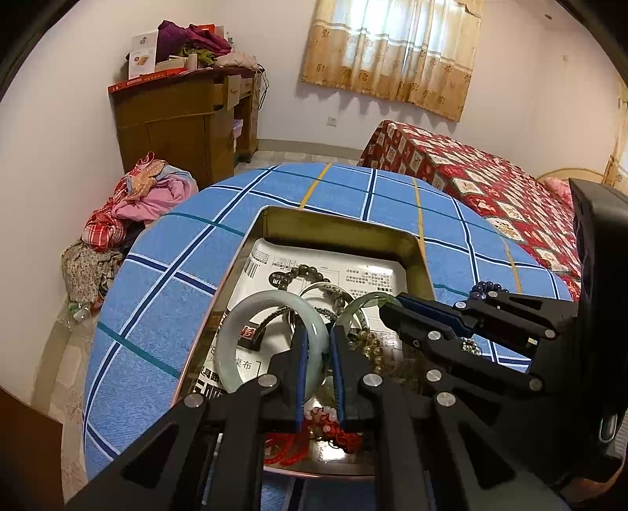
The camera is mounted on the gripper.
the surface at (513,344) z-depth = 0.100 metres.
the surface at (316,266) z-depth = 0.230 metres.
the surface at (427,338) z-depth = 0.113 metres.
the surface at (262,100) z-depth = 1.680 metres.
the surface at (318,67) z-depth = 1.437 metres.
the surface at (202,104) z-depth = 0.775 metres.
